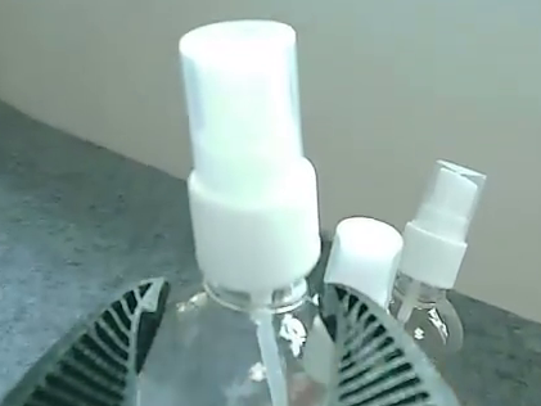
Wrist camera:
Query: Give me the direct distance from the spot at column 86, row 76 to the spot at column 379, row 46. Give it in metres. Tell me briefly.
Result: Looks like 0.293 meters.
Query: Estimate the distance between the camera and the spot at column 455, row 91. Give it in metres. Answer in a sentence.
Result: The camera is 0.365 meters from the spot at column 455, row 91.
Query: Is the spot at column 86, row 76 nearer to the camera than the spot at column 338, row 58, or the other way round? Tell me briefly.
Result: the spot at column 338, row 58
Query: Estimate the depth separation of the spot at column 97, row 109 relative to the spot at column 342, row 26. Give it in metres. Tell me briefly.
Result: Close to 0.154 meters.
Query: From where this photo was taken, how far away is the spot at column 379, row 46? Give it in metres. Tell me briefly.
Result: Looks like 0.382 meters.
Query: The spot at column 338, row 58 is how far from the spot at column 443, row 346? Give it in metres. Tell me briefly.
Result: About 0.244 meters, straight-line.
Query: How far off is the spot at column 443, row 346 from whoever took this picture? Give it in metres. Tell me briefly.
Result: 0.209 meters, roughly.
